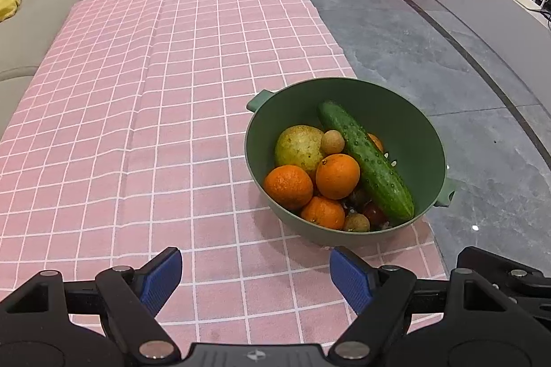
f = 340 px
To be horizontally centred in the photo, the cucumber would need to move left.
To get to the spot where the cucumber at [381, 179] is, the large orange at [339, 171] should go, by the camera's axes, 4.2 cm to the right, 0.7 cm down and 0.1 cm forward.
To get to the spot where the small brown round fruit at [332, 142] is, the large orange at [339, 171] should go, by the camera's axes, 0.1 cm to the left, 2.8 cm up and 2.2 cm forward.
